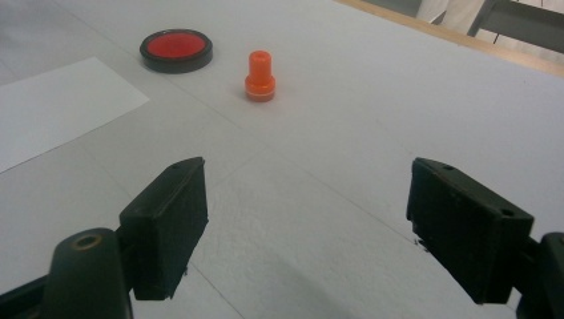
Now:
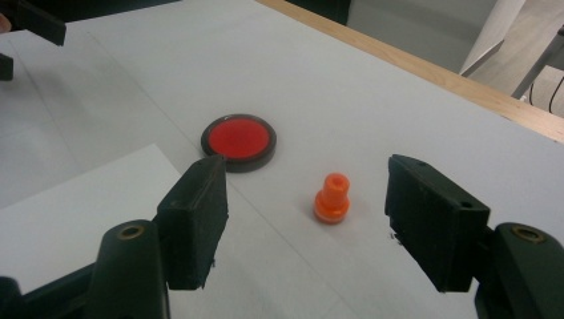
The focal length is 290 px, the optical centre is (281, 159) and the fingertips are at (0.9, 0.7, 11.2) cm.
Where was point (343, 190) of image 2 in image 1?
[266, 61]
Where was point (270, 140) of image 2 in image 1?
[206, 45]
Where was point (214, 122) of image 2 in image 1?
[152, 35]
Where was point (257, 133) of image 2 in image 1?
[194, 42]
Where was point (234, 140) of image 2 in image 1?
[172, 46]
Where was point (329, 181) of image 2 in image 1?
[253, 56]
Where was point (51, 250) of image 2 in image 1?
out of view
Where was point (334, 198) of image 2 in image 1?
[259, 71]
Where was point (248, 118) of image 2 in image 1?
[185, 32]
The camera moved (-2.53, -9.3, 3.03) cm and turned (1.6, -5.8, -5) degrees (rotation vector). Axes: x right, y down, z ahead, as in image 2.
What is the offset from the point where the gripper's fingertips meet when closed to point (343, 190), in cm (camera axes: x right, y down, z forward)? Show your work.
Match in image 1: (266, 61)
Lens distortion: small
With the camera's turn undone = (266, 61) rotated by (-1.6, 5.8, 5) degrees = (304, 70)
Parallax in y = 70 - 190 = -120 px
Pixels from centre = 70 - 159 = -89 px
Depth = (focal length × move down - pixels from centre × move ahead) / parallax = (290 × (-9.3) - (-89) × 3.03) / (-120) = (-2697 - (-269.67)) / (-120) = -2427.33 / (-120) = 20.2 cm
Right of the camera = (x - centre x) × depth / focal length = (343 - 281) × 20.2 / 290 = 4.3 cm
Down from the camera = (y - centre y) × depth / focal length = (190 - 159) × 20.2 / 290 = 2.2 cm
From the fingertips = (right, down, depth) - fingertips = (4.3, 2.2, 20.2) - (0.9, 0.7, 11.2) = (3.4, 1.5, 9.0) cm
Would closing now pinch that exact spot? no
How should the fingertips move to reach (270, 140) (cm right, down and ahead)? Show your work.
Match in image 1: (206, 45)
Lens distortion: small
With the camera's turn undone = (206, 45) rotated by (-1.6, 5.8, 5) degrees = (247, 52)
Parallax in y = 52 - 140 = -88 px
Pixels from centre = 52 - 159 = -107 px
Depth = (focal length × move down - pixels from centre × move ahead) / parallax = (290 × (-9.3) - (-107) × 3.03) / (-88) = (-2697 - (-324.21)) / (-88) = -2372.79 / (-88) = 27.0 cm
Right of the camera = (x - centre x) × depth / focal length = (270 - 281) × 27.0 / 290 = -1.0 cm
Down from the camera = (y - centre y) × depth / focal length = (140 - 159) × 27.0 / 290 = -1.8 cm
From the fingertips = (right, down, depth) - fingertips = (-1.0, -1.8, 27.0) - (0.9, 0.7, 11.2) = (-1.9, -2.5, 15.8) cm
Would closing now pinch that exact spot? no
